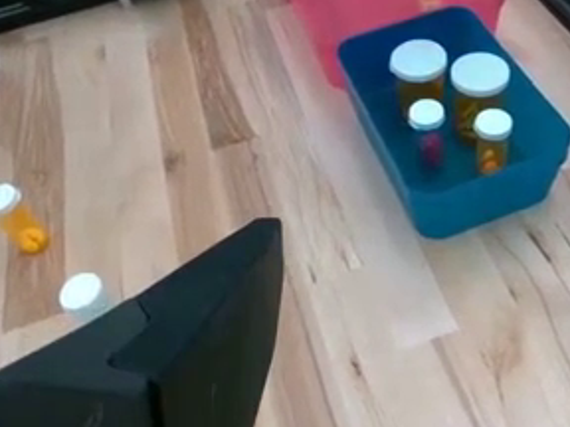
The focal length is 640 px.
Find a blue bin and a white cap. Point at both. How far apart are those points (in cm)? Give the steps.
Blue bin: pixel (456, 200), depth: about 45.6 cm
White cap: pixel (481, 70), depth: about 51.0 cm
Difference across the image: about 10.2 cm
Depth difference = 51.0 - 45.6 = 5.4 cm
Straight-line distance = sqrt(difference across the image^2 + depth difference^2) = sqrt(10.2^2 + 5.4^2) = 11.5 cm
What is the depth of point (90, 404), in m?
0.055
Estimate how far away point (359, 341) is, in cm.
43.4
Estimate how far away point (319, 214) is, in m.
0.513
